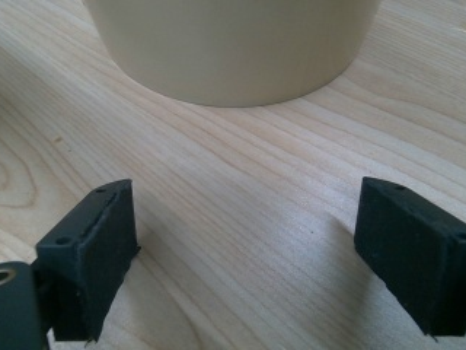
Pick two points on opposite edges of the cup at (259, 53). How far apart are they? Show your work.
Actual size ~ 10.6 cm
Opposite edges: (111, 53), (356, 53)
Apparent size = 356 - 111 = 245 px
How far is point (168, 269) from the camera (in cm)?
9.9
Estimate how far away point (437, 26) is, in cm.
15.8
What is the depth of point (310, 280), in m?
0.10
